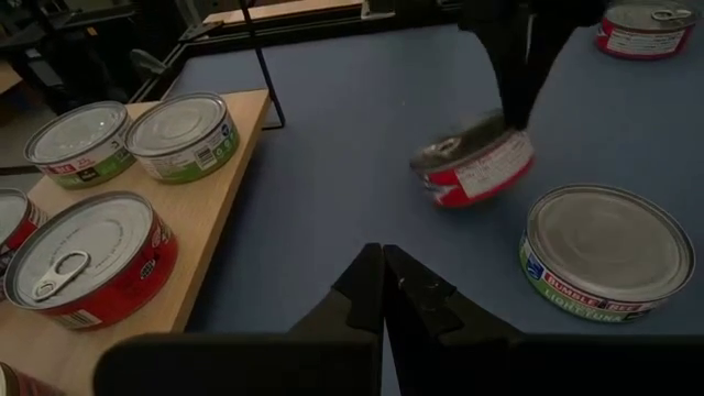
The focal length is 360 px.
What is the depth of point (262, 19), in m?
0.592
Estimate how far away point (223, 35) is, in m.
0.569
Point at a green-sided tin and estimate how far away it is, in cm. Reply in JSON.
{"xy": [182, 136], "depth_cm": 27.8}
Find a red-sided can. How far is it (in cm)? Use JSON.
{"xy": [475, 163], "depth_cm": 22.9}
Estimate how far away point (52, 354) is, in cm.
20.4
